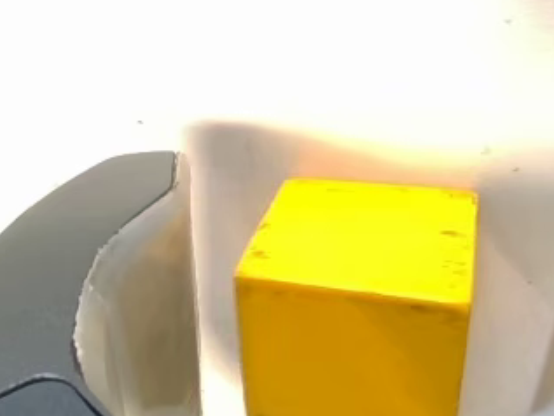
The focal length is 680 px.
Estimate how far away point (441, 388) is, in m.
0.114
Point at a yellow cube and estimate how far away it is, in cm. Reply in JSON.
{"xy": [355, 273], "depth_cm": 11.5}
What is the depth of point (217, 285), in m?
0.180
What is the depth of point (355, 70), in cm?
13.9
